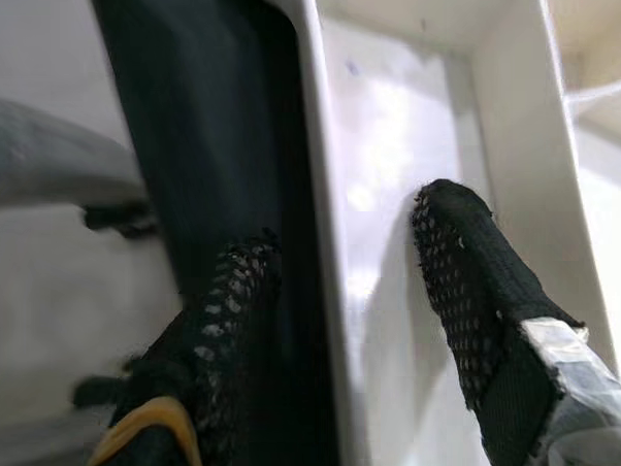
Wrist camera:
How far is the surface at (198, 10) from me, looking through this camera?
I'd estimate 122 millimetres.
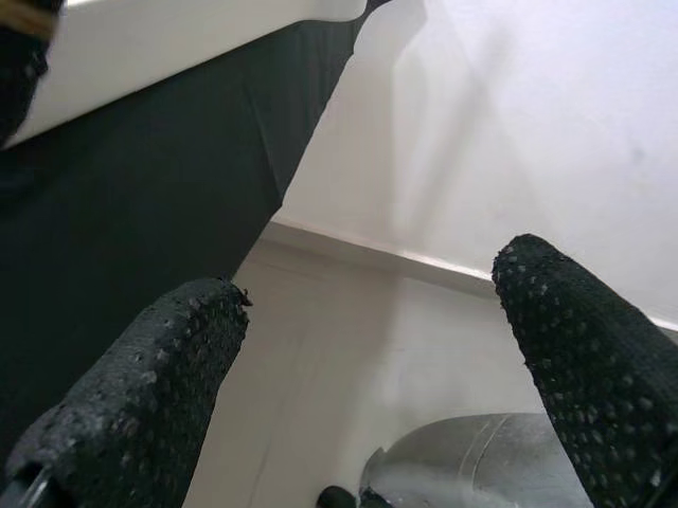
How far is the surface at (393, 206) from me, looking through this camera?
I'd estimate 898 millimetres.
